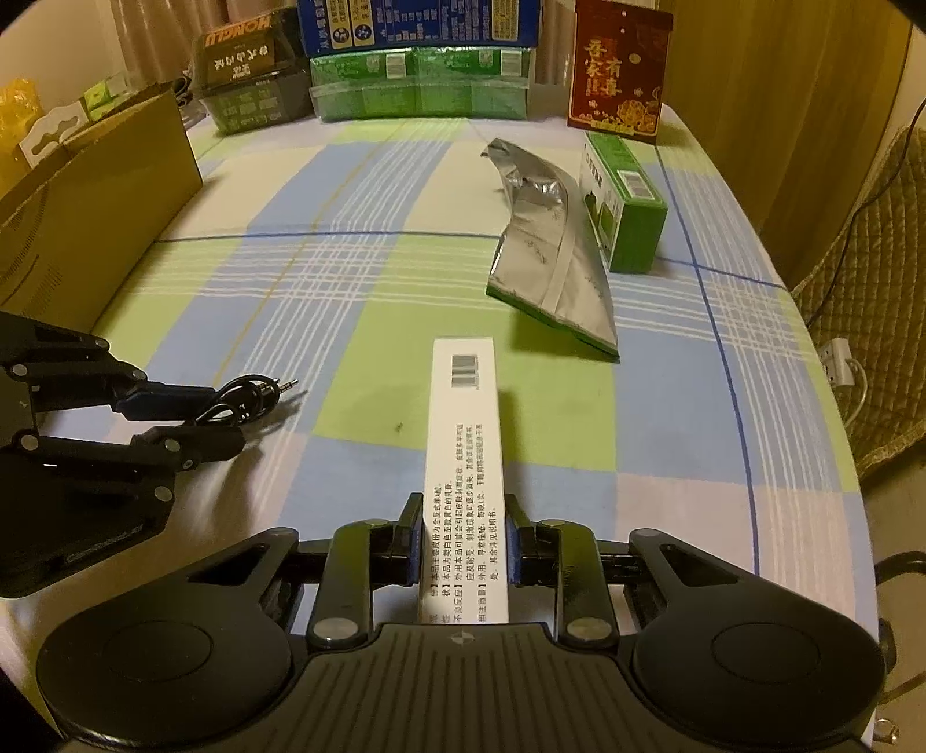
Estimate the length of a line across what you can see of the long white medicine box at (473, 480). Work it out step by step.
Physical size ≈ 2.4 cm
Opposite edges: (424, 480), (504, 481)
Size in pixels = √((504 - 424)² + (481 - 480)²) = 80 px
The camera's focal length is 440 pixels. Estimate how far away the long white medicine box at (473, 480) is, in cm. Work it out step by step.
Depth = focal length × physical size / size in pixels = 440 × 2.4 / 80 = 13.2 cm
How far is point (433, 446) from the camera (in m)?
0.14
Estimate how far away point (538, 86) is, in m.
0.51
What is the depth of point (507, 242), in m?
0.21
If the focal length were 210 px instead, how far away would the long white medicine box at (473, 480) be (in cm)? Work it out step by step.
Depth = focal length × physical size / size in pixels = 210 × 2.4 / 80 = 6.3 cm
